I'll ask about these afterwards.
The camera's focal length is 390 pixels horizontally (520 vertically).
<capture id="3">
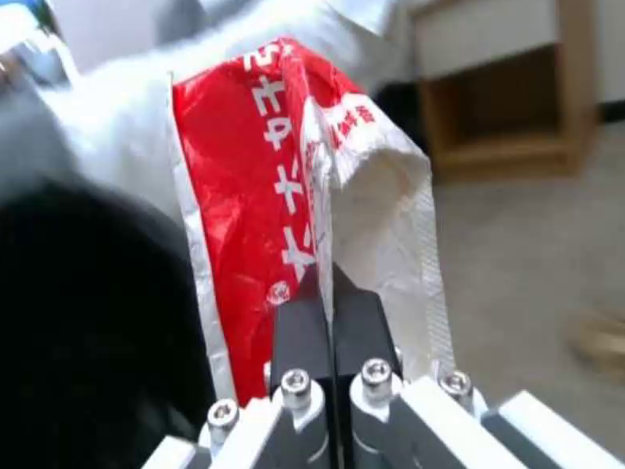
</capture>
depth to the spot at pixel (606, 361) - 56.6 centimetres
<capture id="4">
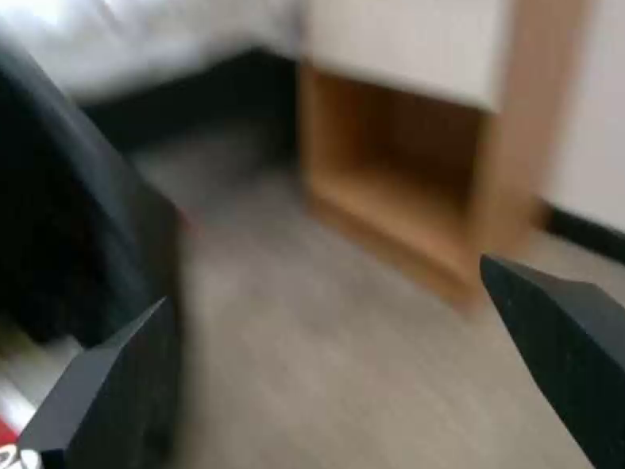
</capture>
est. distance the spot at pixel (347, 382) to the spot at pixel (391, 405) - 6.0 centimetres
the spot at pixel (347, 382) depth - 53.0 centimetres
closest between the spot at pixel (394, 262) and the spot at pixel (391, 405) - the spot at pixel (391, 405)
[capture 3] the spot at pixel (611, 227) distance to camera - 81.2 centimetres
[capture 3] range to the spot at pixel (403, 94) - 126.1 centimetres
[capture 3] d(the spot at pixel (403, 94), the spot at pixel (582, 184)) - 53.1 centimetres
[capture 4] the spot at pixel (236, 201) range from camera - 82.9 centimetres
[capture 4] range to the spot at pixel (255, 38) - 77.4 centimetres
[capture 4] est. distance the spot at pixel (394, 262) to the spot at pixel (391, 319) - 11.2 centimetres
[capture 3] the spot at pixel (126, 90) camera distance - 66.6 centimetres
